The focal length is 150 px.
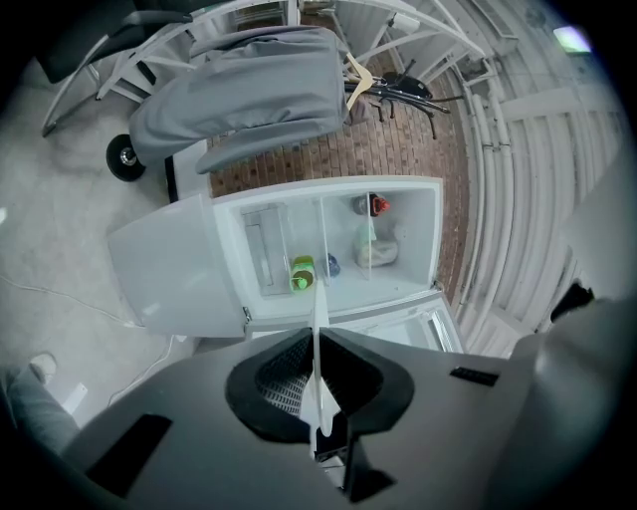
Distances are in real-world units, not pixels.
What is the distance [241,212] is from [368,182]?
1.524 ft

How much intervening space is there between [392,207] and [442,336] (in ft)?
2.061

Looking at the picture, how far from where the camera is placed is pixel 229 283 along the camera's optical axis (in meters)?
0.457

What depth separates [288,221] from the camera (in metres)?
0.861

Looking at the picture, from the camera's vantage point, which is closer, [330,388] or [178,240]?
[330,388]

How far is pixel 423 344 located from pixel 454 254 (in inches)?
50.95

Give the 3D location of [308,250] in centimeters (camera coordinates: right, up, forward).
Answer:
(-5.0, 3.4, 93.0)

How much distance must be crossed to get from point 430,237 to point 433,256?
81mm

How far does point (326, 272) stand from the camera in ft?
2.413

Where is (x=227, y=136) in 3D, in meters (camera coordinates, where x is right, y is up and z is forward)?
(-0.340, 0.458, 0.438)

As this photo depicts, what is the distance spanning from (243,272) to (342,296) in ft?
1.342

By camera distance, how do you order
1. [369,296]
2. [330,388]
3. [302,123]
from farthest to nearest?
[369,296] → [302,123] → [330,388]

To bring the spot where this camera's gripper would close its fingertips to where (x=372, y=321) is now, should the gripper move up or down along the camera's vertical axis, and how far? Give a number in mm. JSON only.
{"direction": "down", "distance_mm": 169}

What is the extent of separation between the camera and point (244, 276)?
0.499 metres

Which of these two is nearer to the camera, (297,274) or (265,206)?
(265,206)

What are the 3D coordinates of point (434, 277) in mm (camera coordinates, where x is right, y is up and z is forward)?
(528, -96, 567)

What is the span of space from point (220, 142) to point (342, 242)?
807 millimetres

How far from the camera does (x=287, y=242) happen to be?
0.899 m

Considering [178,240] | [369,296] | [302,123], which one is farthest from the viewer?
[369,296]

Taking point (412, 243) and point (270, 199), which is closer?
point (270, 199)

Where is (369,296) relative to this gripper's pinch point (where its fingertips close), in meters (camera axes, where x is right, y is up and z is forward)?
(0.215, -0.115, 0.484)

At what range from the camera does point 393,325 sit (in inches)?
17.91

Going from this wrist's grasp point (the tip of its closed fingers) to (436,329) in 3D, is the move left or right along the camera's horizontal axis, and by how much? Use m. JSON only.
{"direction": "right", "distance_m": 0.381}

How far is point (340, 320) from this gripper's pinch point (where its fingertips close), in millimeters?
420

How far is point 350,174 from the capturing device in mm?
918

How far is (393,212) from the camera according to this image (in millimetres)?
728

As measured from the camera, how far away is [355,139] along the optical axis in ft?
2.780
